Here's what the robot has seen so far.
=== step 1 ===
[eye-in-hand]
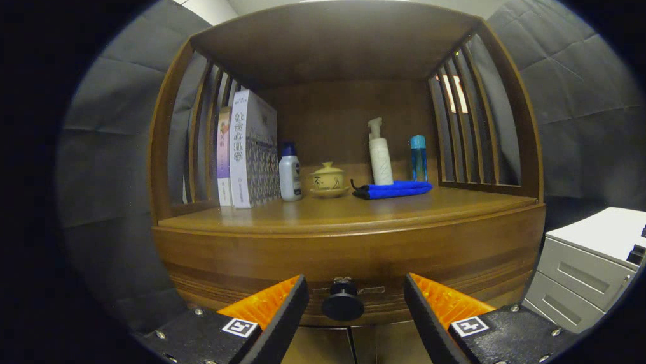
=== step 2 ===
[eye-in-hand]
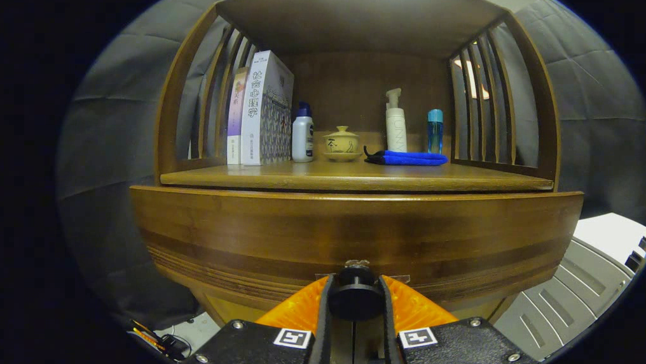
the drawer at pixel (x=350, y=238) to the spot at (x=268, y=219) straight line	6.6 centimetres.
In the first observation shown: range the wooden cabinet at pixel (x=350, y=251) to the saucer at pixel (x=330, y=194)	23.7 centimetres.
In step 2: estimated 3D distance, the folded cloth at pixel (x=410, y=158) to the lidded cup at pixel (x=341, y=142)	13.7 centimetres.
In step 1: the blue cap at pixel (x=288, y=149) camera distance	42.2 centimetres.
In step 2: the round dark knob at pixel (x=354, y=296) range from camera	11.1 centimetres.
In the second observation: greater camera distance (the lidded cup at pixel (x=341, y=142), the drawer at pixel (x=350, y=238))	The lidded cup.
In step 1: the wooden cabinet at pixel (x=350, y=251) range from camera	18.8 centimetres.
